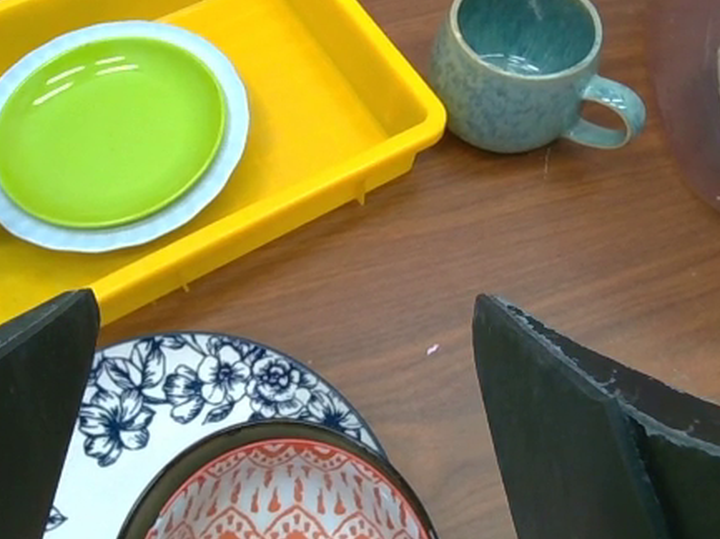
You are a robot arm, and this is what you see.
<question>Someone directly behind the camera, looking where it looks, wants to face the grey-green mug. Should they turn left or right?</question>
<answer>Right.</answer>
<question>Suppose you trimmed away the left half of the picture. Would most of the grey-green mug remain?</question>
<answer>Yes.</answer>
